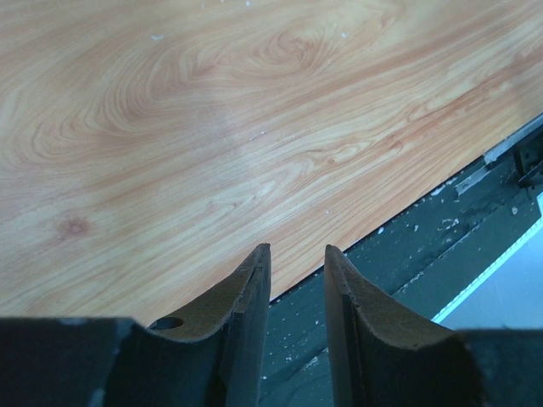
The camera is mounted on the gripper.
Estimate the true distance between the spot at pixel <364, 281> and the spot at pixel <297, 210>.
Answer:
0.19 m
Relative to the camera, is the spot at pixel <297, 210> nearer than the spot at pixel <522, 168>?
Answer:
yes
Tell me which of the spot at pixel <31, 199> and the spot at pixel <344, 319> is more distant from the lens.
Answer:
the spot at pixel <31, 199>
How much is the distance from the spot at pixel <169, 184> to the spot at pixel <31, 199>?
Answer:
0.07 m
Let me know the depth of the spot at pixel <383, 236>.
Answer:
0.32 m
Given the spot at pixel <364, 281> and the spot at pixel <169, 184>, return the one farther from the camera.
Answer:
the spot at pixel <169, 184>
How far is the spot at pixel <344, 319> from the spot at pixel <383, 236>?
Answer:
0.26 m
